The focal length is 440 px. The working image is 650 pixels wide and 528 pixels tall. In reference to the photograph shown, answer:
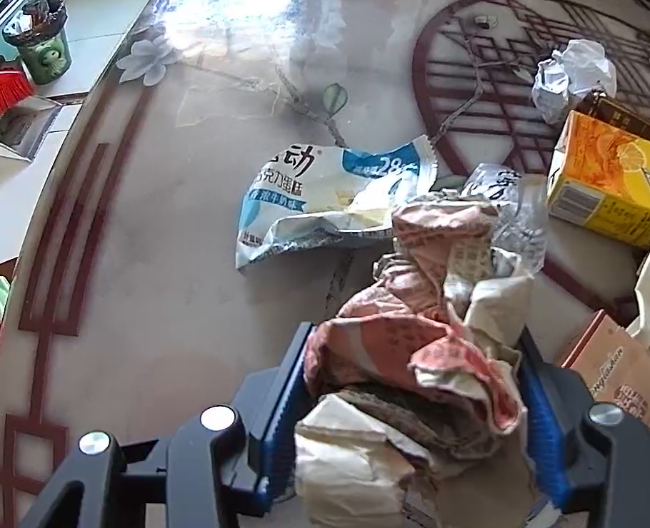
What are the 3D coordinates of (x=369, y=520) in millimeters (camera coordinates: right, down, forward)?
(6, 50, 74)

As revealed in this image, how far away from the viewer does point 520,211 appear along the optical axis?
175 millimetres

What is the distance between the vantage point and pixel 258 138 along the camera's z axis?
0.824 ft

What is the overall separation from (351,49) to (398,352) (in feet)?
0.91

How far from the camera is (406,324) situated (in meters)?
0.09

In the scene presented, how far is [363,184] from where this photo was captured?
22.7cm

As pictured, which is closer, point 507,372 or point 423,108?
point 507,372

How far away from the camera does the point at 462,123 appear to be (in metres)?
0.26

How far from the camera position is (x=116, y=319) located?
194mm

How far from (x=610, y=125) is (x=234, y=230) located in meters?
0.22

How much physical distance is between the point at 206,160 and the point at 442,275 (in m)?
0.18

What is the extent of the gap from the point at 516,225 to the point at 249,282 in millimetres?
123

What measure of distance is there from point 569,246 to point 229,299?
183mm

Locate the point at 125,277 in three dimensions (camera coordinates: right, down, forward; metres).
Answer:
(-0.101, 0.008, 0.205)

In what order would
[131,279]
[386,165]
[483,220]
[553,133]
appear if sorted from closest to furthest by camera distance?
[483,220], [131,279], [386,165], [553,133]

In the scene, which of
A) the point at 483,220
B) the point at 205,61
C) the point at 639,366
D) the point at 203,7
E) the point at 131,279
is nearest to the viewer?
the point at 483,220

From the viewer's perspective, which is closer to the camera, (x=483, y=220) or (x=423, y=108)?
(x=483, y=220)

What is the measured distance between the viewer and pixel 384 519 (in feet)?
0.24

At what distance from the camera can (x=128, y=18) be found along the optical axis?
164.3cm

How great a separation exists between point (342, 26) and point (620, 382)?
316 mm

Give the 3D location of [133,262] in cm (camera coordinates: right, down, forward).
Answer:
(-9.8, 0.1, 20.9)

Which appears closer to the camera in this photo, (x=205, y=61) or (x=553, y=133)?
(x=553, y=133)

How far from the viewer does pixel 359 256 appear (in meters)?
0.21
